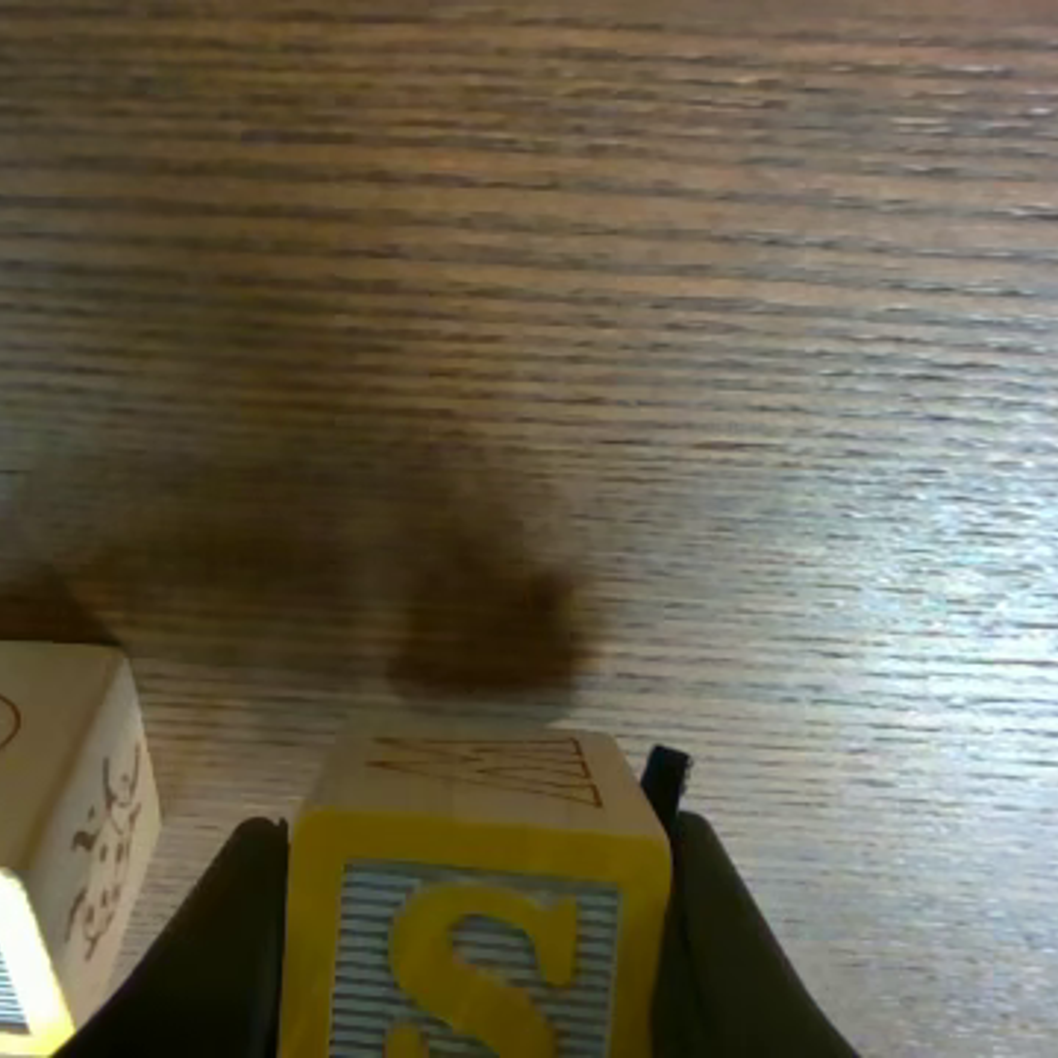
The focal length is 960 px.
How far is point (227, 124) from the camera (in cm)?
7.8
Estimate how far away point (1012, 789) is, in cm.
11.2
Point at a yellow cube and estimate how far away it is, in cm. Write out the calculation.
Position in the image: (477, 894)
Endpoints: (289, 890), (668, 890)
Apparent size = 668 - 289 = 379 px
Actual size ~ 2.9 cm
Depth = focal length * actual size / apparent size = 960 * 2.9 / 379 = 7.3 cm
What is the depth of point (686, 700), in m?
0.108
